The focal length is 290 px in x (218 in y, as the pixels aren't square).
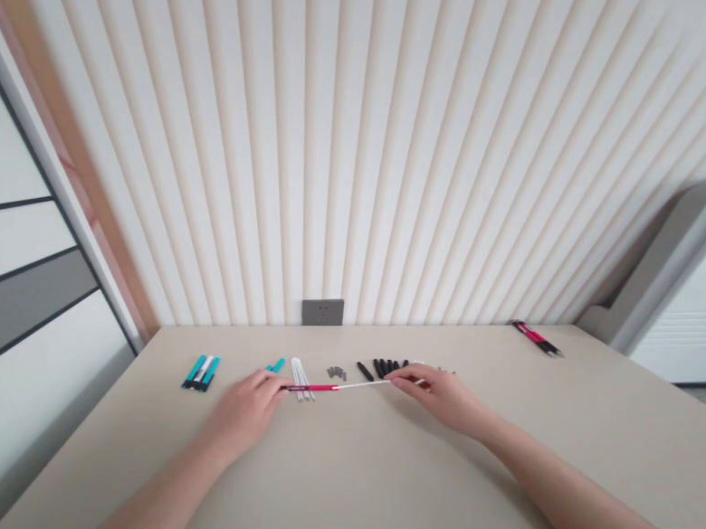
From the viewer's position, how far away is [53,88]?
1.045 feet

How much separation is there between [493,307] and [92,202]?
0.822 metres

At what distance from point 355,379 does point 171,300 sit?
412mm

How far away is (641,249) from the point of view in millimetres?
662

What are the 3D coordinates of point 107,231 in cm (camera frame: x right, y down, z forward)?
(-41.9, -7.5, 43.5)

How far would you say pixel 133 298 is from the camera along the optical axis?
1.691 feet

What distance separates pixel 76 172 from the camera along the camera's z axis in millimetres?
373

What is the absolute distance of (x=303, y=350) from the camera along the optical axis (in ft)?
1.750

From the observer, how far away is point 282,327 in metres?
0.615

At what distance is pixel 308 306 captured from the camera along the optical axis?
1.944 feet

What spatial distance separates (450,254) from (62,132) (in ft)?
2.180

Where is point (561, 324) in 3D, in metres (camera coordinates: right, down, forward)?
(0.492, 0.197, 0.771)

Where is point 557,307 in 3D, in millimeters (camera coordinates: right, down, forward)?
(461, 135, 737)

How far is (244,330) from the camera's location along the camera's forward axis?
0.582 m

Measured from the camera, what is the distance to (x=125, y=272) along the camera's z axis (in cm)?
48.3
